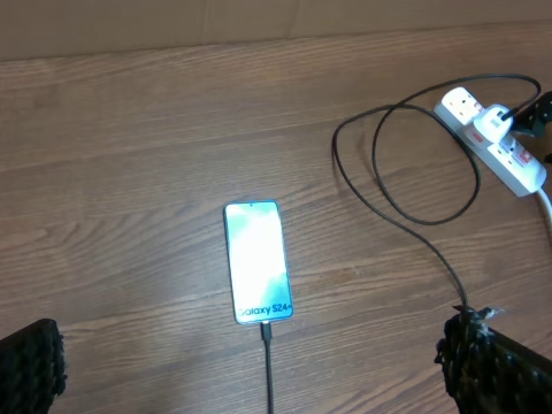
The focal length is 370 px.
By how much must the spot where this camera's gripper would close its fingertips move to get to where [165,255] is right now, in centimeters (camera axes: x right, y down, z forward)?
(-13.4, 2.9, 37.7)

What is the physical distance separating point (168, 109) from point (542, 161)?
63.1cm

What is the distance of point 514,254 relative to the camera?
1.992 feet

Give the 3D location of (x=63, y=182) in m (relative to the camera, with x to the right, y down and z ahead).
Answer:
(-0.278, -0.032, 0.466)

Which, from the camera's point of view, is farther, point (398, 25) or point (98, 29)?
point (398, 25)

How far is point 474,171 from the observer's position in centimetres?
63.6

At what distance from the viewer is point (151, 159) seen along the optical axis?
1.659ft

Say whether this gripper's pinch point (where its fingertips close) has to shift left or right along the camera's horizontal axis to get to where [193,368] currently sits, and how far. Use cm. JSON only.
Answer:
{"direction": "left", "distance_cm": 9.0}

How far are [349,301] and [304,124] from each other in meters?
0.27

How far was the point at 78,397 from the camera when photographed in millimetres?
401

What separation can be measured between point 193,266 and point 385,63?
18.61 inches

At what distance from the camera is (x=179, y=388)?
0.43 meters

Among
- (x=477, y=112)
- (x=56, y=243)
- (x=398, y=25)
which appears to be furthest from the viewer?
(x=398, y=25)

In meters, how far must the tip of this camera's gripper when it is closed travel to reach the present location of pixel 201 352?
0.39

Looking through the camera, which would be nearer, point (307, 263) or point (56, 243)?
point (56, 243)

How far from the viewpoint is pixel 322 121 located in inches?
23.34

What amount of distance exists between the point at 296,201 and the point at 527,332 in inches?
15.28

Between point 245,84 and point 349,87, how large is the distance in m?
0.17

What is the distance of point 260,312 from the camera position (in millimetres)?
476

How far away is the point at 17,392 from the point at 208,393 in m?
0.41

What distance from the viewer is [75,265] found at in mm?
440

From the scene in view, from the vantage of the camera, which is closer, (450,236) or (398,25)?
(450,236)

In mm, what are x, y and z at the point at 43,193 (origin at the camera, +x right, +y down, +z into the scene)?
(-300, -17, 455)

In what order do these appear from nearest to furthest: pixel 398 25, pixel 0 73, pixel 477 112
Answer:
1. pixel 0 73
2. pixel 477 112
3. pixel 398 25

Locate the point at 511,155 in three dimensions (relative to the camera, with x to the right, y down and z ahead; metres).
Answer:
(0.374, -0.082, 0.629)

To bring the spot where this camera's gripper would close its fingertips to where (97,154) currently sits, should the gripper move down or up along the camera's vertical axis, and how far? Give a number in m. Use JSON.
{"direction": "up", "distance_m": 0.105}

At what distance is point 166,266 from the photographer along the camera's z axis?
469mm
